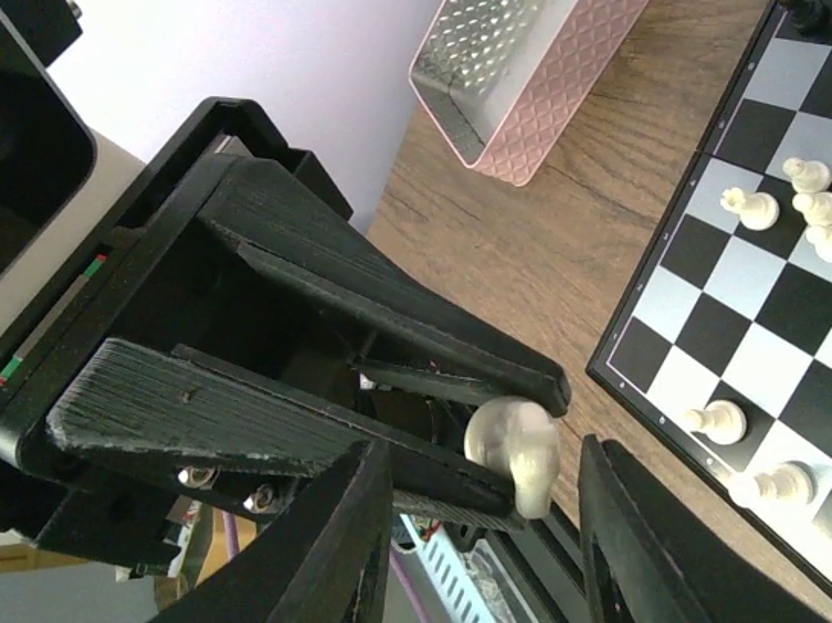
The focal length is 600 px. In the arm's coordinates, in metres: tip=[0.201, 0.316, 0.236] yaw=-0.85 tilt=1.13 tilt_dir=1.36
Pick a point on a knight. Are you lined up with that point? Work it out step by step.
Knight: at (512, 455)
Spot straight below the gripper: (515, 473)
Gap right in the image ≈ -0.002 m
Gap up in the image ≈ 0.003 m
Image right, in the arm's axes = (cos(yaw), sin(yaw)) = (cos(-0.85), sin(-0.85)) = (0.660, -0.751)
Image up, in the arm's axes = (-sin(yaw), cos(yaw)) = (0.751, 0.660)
Move = gap right × image right + gap up × image up = -0.002 × (0.660, -0.751) + 0.003 × (0.751, 0.660) = (0.001, 0.003) m
New position = tip + move = (0.201, 0.316) + (0.001, 0.003) = (0.202, 0.319) m
Length of the move = √(0.001² + 0.003²) = 0.003 m
Lined up (within 0.02 m)? 0.003 < 0.02, so yes
